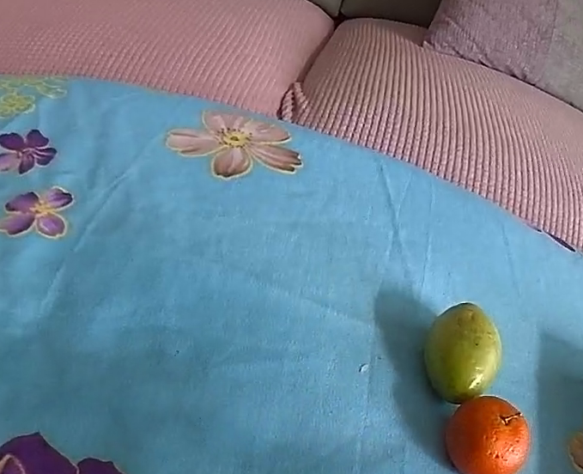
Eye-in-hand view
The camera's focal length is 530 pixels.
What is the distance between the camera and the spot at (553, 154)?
around 51.7 cm
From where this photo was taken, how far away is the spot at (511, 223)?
around 37.3 cm
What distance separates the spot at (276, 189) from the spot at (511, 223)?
around 17.9 cm
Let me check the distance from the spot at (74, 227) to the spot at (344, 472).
around 17.8 cm
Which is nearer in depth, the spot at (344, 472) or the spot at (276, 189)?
the spot at (344, 472)
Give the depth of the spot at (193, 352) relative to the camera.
around 21.6 cm
